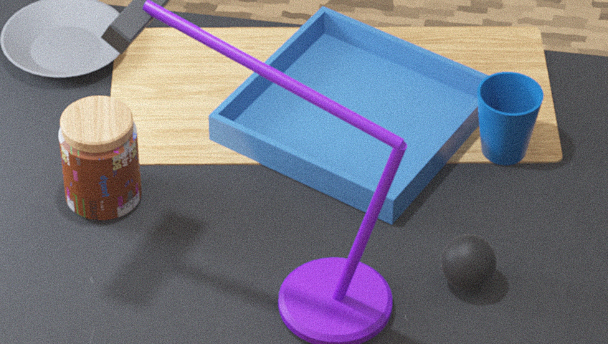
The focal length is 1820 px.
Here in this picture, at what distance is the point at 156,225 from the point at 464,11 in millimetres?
1674

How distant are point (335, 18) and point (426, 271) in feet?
1.249

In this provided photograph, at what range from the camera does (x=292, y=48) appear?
6.829 ft

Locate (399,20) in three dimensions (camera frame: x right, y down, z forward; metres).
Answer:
(0.182, -0.289, 3.463)

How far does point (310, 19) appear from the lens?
2.106 metres

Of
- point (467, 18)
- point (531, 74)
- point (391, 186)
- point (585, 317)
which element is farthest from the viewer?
point (467, 18)

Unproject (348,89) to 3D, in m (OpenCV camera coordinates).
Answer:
(0.050, -0.093, 2.067)

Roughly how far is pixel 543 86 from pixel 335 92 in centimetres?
23.9

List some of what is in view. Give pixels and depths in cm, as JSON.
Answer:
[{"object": "cup", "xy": [507, 115], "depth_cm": 192.1}, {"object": "plate", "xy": [59, 37], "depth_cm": 213.2}]

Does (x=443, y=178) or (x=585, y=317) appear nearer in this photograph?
(x=585, y=317)

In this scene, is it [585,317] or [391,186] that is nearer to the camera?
[585,317]

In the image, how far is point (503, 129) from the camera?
1.939 meters

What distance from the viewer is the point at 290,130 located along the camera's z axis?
2018mm

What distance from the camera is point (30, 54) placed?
2.109m

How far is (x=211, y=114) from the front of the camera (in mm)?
1986

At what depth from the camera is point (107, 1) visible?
137.64 inches

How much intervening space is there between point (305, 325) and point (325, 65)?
0.411 m

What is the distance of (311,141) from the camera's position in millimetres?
2004
